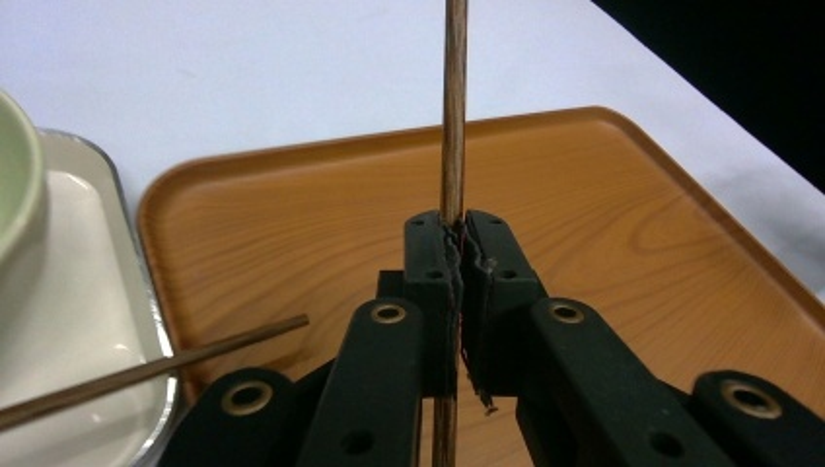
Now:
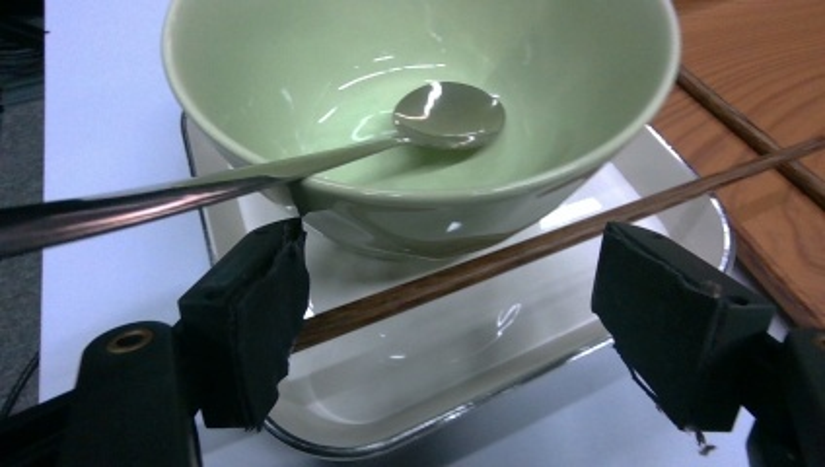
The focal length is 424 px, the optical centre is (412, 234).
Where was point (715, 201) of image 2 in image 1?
[172, 381]
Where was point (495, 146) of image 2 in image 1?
out of view
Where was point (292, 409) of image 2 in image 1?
out of view
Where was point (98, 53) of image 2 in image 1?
out of view
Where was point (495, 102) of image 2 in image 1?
out of view
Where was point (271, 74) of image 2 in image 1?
out of view
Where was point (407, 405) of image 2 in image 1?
out of view
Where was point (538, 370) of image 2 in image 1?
out of view
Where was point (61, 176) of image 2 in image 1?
out of view
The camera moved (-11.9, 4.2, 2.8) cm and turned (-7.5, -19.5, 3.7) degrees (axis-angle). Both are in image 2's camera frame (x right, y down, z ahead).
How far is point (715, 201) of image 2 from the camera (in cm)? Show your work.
Same point in image 1: (172, 381)
Lens distortion: small
With the camera's turn undone = (172, 381) rotated by (7.5, 19.5, -3.7) degrees = (349, 317)
Parallax in x = 349 − 715 = -366 px
Pixels from centre = 349 − 412 = -63 px
Depth = (focal length × move right − pixels from centre × move ahead) / parallax = (424 × (-11.9) − (-63) × 2.8) / (-366) = (-5045.6 − (-176.4)) / (-366) = -4869.2 / (-366) = 13.3 cm
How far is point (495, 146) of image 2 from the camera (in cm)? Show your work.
Same point in image 1: out of view, so can't triangulate
Estimated depth ≈ 15.1 cm
